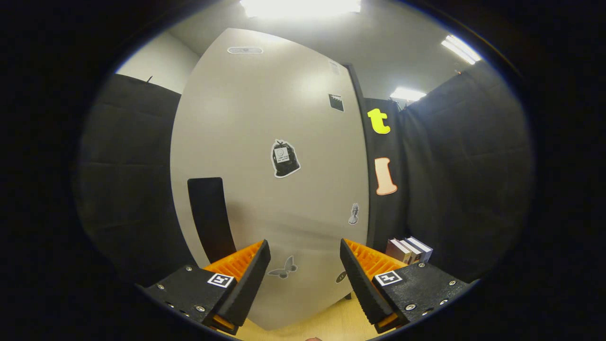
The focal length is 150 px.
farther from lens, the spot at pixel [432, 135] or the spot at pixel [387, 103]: the spot at pixel [387, 103]
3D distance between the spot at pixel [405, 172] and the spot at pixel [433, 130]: 452mm
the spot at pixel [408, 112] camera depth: 1069mm
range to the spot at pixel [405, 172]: 1040mm
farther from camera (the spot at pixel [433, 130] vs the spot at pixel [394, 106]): the spot at pixel [394, 106]
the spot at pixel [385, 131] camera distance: 1156mm
